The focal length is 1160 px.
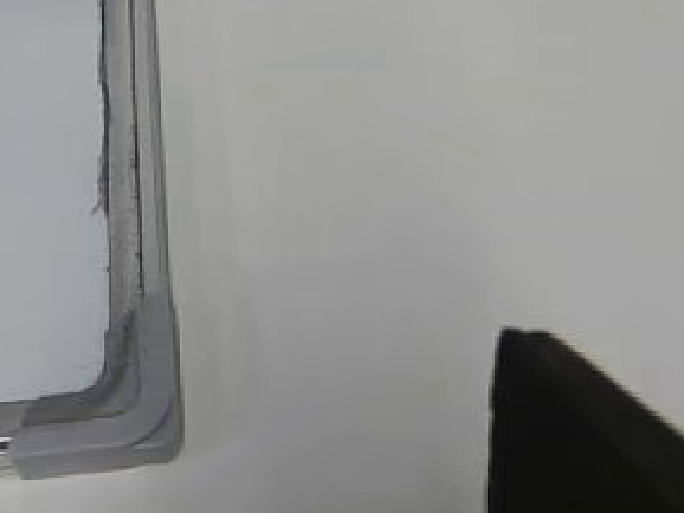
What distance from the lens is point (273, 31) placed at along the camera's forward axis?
42.5 cm

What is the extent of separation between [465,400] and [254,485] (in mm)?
66

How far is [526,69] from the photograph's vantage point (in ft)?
1.363

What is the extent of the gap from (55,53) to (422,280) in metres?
0.155

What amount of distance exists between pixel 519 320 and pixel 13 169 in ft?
0.563

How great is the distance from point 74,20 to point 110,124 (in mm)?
52

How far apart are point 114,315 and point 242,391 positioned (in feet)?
0.148

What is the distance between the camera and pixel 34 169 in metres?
0.382

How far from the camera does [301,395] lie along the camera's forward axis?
35.0 centimetres

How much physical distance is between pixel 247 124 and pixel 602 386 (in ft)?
0.998

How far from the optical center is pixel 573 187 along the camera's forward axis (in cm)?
39.0

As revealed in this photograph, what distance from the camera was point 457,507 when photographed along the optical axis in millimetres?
334

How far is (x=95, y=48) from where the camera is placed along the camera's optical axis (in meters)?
0.408

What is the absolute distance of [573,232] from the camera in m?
0.381

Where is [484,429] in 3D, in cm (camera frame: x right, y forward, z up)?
(4.0, 34.5, -4.9)

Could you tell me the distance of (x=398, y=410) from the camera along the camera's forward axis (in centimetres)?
34.8

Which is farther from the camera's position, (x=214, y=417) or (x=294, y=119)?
(x=294, y=119)

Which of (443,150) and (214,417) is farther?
(443,150)

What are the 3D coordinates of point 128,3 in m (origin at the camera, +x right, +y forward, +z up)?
(-0.077, 0.415, 0.093)

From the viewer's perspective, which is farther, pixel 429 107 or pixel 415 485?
pixel 429 107

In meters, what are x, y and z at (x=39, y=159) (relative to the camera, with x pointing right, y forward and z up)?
(-0.102, 0.383, 0.033)
